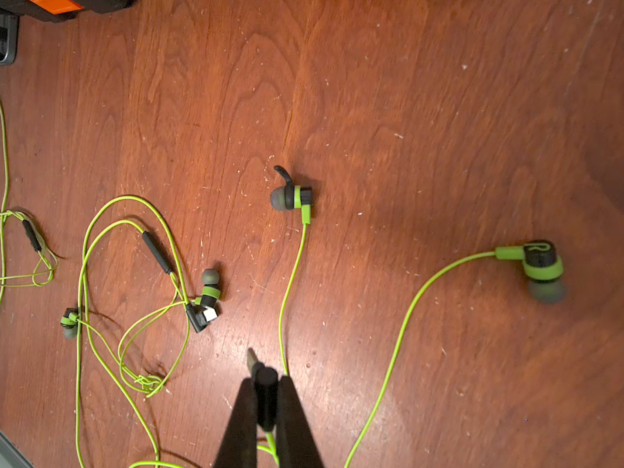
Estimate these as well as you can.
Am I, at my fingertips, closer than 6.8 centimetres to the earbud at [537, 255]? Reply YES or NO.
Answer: NO
